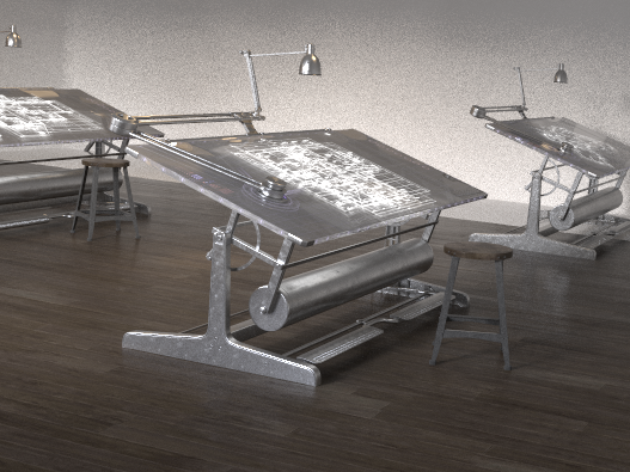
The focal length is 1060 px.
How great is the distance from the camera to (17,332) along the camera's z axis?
4.98 meters

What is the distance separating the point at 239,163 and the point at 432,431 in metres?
1.59

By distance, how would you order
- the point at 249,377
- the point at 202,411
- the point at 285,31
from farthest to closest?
the point at 285,31, the point at 249,377, the point at 202,411

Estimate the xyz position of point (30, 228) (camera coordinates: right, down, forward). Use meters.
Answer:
(-1.96, -0.05, 7.62)

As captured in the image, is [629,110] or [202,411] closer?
[202,411]

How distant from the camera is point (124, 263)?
6.59 metres

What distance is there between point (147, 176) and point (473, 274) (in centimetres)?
500

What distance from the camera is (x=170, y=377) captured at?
4.41 m

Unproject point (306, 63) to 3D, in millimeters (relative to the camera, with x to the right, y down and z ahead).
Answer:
(-37, -846, 5256)

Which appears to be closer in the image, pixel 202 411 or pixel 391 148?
pixel 202 411

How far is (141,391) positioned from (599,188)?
6.80 m

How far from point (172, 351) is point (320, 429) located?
1.06 m

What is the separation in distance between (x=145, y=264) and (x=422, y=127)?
4.93 metres

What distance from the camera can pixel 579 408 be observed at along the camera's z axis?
13.7 feet

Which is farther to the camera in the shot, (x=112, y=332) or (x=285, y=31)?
(x=285, y=31)

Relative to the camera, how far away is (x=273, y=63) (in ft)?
38.1

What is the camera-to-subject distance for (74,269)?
20.9 feet

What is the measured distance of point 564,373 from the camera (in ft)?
15.3

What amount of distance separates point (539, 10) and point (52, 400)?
7335 mm

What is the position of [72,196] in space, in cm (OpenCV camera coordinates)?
(-184, -30, 838)

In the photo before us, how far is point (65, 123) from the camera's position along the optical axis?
7.91m

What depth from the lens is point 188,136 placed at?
12.3 metres

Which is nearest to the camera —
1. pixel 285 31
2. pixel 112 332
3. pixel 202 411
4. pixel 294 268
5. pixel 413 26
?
pixel 202 411
